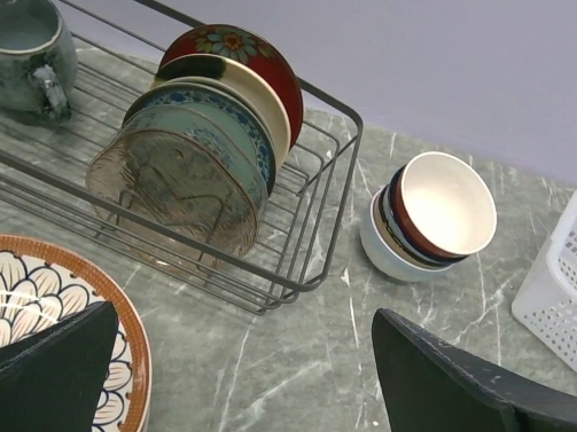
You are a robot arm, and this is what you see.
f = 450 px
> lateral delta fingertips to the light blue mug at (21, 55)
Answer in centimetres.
left 20.4 cm
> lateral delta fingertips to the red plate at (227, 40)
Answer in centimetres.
left 2.9 cm
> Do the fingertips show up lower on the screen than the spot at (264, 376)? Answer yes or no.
no
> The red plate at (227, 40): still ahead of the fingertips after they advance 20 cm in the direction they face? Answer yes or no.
yes
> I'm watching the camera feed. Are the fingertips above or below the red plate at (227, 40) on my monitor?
below
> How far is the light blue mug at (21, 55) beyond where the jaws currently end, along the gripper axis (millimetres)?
~298 mm
